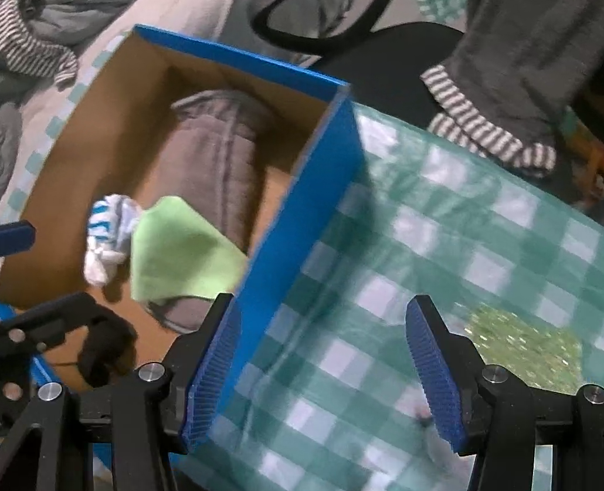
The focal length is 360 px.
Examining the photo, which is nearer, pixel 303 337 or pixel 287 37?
pixel 303 337

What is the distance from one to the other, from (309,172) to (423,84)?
1.450 ft

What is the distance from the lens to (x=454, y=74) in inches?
20.04

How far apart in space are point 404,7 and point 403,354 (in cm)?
131.4

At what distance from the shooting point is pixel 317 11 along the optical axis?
3.357 ft

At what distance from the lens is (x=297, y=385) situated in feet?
0.939

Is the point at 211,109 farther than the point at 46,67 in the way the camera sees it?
No

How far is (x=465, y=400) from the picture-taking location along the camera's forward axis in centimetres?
7.1

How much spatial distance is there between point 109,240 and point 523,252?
0.368 m

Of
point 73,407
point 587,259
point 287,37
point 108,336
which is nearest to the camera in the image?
point 73,407

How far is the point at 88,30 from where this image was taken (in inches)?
31.20

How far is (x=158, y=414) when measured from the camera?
72mm

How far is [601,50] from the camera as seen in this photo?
283 millimetres

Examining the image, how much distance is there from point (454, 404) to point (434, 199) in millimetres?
234

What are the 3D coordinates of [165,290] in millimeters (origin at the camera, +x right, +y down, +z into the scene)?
(-111, 38, 279)

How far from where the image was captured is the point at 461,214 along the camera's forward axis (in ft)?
0.902

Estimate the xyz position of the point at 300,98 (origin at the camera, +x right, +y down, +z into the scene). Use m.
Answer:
(-0.002, -0.102, 0.239)

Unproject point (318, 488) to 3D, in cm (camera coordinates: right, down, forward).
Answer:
(1.1, 21.4, 26.5)

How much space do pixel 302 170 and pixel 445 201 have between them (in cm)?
14.5

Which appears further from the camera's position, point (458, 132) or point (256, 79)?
point (458, 132)

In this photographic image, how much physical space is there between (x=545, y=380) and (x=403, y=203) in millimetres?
181

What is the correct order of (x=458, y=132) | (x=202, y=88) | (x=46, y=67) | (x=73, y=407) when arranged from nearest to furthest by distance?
1. (x=73, y=407)
2. (x=202, y=88)
3. (x=458, y=132)
4. (x=46, y=67)

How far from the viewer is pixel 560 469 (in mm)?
56
